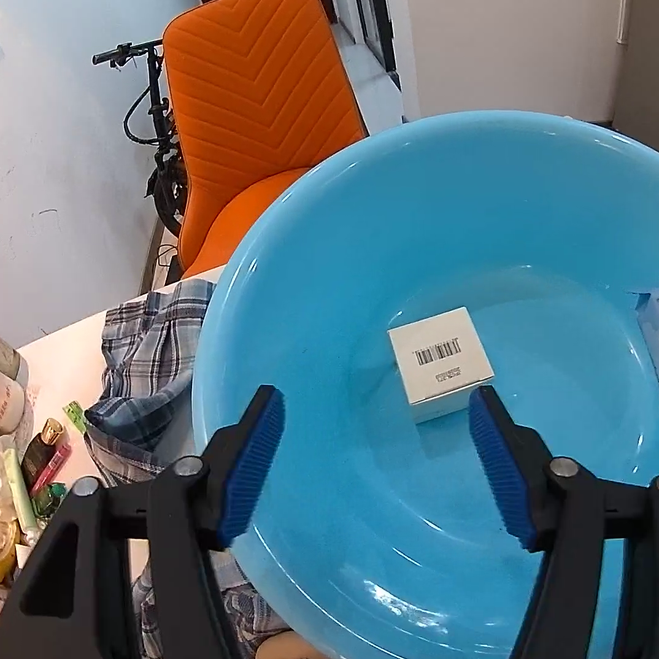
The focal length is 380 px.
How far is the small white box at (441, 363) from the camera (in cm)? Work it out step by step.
Physical span ~ 5.0 cm
Edges: (401, 377), (484, 350)
Span in the image = sqrt((484 - 401)**2 + (377 - 350)**2) = 87 px
Distance from the camera = focal length * physical span / span in the image = 380 * 5.0 / 87 = 21.8 cm
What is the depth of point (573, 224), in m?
0.23
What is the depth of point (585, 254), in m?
0.24
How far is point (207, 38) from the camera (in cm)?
59.0
